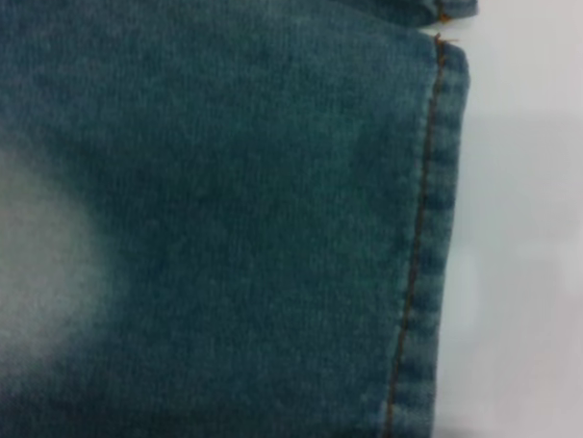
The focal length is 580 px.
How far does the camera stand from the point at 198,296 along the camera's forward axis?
0.209m

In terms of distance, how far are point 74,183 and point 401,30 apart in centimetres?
13.9

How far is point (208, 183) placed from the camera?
22.0 cm

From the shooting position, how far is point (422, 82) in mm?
231

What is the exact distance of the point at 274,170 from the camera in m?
0.223

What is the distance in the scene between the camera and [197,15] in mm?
229

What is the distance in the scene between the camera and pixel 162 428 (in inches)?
7.77

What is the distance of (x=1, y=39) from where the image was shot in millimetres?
225

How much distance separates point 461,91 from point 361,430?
13.5 cm

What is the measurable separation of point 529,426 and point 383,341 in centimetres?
5.9

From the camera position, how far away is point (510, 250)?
0.222m

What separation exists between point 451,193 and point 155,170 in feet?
0.373

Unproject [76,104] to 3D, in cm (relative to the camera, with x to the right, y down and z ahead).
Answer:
(-8.2, -4.4, 22.4)

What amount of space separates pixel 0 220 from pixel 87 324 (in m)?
0.050

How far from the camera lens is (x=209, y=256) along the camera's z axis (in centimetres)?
21.3

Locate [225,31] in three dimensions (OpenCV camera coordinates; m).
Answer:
(-0.026, -0.074, 0.229)

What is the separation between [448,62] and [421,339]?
0.359 feet

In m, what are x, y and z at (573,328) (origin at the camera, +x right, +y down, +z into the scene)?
(0.104, 0.040, 0.216)
